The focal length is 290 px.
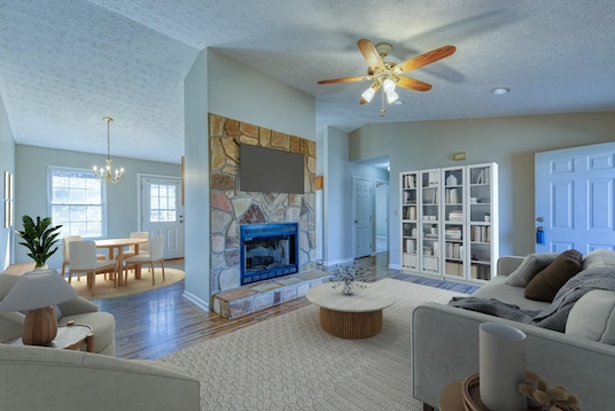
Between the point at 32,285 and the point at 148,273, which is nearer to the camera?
the point at 32,285

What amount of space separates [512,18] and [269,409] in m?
3.17

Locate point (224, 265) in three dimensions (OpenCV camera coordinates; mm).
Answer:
(-992, 724, 3486)

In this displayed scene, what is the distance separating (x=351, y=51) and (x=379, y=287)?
247 centimetres

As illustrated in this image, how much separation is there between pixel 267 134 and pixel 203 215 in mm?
1381

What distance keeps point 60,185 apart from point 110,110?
286 centimetres

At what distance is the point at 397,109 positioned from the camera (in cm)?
451

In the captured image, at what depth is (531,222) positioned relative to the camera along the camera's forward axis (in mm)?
4127

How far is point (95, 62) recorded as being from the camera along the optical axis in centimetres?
338

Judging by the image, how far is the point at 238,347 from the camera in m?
2.50

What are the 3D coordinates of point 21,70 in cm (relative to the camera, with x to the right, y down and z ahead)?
(-336, -159, 350)

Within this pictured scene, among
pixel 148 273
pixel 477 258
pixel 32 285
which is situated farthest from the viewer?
pixel 148 273

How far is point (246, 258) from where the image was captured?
12.4 feet

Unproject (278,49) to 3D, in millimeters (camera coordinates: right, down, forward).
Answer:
(-311, -1696, 3158)

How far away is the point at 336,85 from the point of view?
12.7 ft

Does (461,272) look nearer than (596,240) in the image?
No

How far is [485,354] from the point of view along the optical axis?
0.88m

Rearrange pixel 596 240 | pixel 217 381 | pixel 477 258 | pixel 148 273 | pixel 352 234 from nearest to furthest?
pixel 217 381, pixel 596 240, pixel 477 258, pixel 148 273, pixel 352 234

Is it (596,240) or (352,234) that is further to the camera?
(352,234)

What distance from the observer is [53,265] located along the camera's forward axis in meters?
6.01

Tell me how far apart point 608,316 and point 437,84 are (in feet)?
9.74

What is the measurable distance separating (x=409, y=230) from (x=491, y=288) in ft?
8.82

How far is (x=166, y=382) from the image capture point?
3.69 feet
